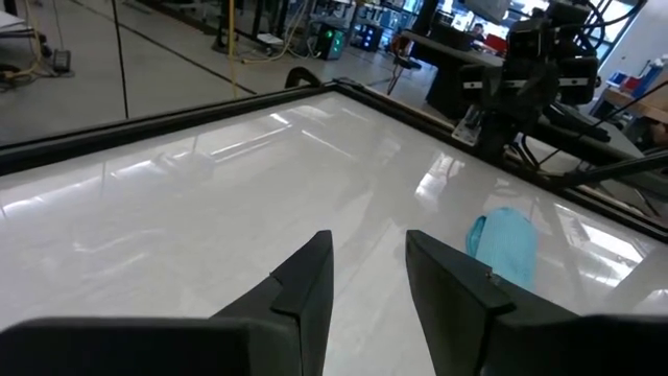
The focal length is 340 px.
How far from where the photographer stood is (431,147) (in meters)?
0.723

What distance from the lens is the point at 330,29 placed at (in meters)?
3.917

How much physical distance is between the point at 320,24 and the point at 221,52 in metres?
1.211

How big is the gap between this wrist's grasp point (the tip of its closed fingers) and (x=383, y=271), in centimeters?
25.0

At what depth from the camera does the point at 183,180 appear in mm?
373

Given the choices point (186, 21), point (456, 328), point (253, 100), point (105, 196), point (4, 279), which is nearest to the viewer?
point (456, 328)

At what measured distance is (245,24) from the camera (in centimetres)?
396.2

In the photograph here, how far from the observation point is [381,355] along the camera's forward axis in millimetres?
264

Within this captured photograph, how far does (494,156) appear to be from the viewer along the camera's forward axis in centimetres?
73.0

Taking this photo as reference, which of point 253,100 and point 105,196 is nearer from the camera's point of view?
point 105,196

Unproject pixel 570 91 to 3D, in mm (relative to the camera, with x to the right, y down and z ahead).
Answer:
(343, -146, 491)

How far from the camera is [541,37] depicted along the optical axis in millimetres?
499

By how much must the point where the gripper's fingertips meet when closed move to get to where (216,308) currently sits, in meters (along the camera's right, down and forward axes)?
(-0.102, 0.070, 0.146)

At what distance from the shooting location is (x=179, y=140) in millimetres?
441

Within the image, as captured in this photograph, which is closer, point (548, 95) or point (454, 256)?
point (454, 256)

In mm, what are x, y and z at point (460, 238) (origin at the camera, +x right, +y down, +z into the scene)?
(164, 63, 448)

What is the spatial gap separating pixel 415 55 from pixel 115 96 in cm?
188.2

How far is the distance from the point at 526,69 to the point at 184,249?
0.531 meters

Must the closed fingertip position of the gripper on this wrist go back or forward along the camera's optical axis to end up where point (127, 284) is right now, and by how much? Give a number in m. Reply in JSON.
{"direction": "forward", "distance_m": 0.141}

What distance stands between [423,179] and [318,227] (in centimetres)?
26.3

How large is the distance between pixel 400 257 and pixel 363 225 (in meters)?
0.059

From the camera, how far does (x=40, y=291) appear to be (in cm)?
22.7

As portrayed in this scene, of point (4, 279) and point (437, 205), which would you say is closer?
point (4, 279)

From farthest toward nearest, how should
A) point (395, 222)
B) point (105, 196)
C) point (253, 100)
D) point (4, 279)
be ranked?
1. point (253, 100)
2. point (395, 222)
3. point (105, 196)
4. point (4, 279)

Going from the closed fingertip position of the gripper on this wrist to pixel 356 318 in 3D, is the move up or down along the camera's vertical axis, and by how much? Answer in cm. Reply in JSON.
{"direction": "down", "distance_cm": 8.9}

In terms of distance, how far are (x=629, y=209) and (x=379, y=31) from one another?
4.238 meters

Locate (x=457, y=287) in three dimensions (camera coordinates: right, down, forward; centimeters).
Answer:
(2.5, 2.0, 6.9)
